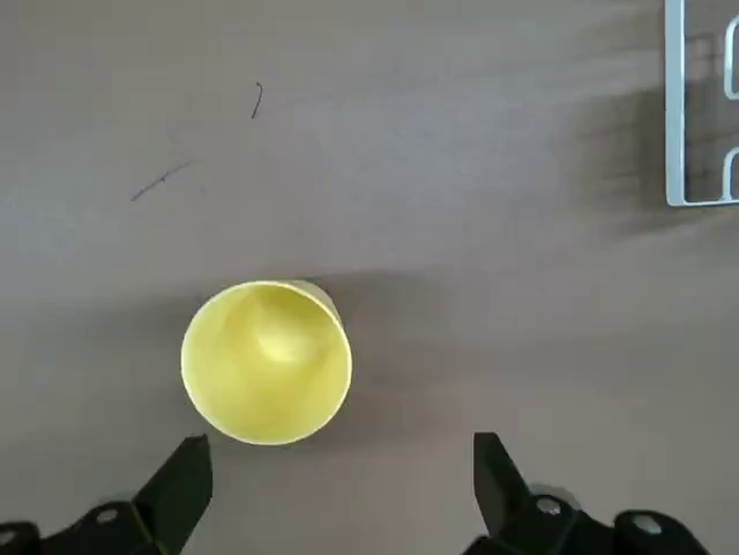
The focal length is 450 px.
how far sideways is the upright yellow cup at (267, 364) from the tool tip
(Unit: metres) The left-right offset of the upright yellow cup at (267, 364) with respect to the end effector is 0.054 m left.
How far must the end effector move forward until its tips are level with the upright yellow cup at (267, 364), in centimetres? Along where the gripper points, the separation between its tips and the upright yellow cup at (267, 364) is 11.1 cm.
